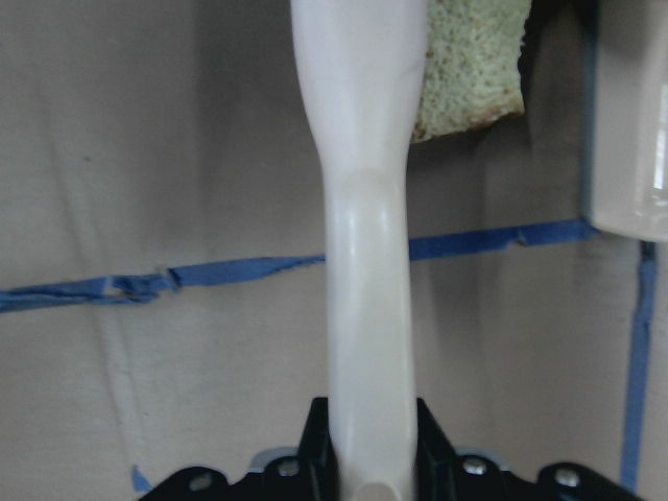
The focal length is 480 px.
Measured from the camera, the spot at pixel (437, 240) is 207 mm away.
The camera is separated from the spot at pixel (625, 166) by 202 mm.
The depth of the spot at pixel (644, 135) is 199 mm.
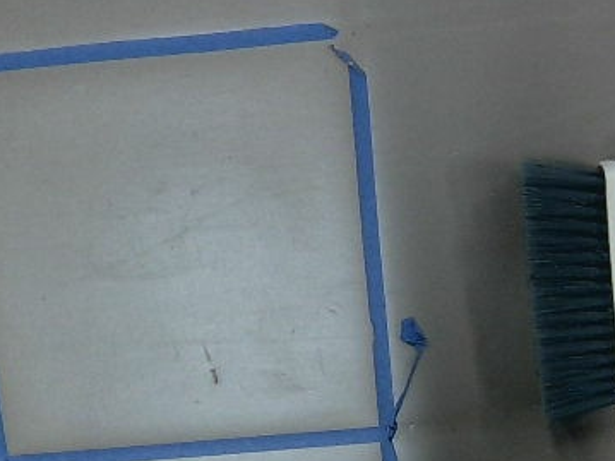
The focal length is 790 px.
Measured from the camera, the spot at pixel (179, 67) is 468 mm away.
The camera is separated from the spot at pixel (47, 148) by 481 mm.
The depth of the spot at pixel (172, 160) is 473 mm.
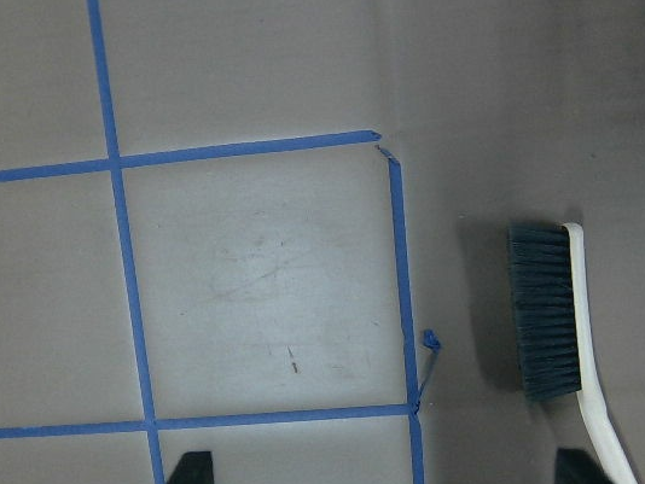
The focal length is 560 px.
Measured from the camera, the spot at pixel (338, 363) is 490 mm away.
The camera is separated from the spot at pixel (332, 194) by 476 mm.
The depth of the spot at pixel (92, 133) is 495 mm.
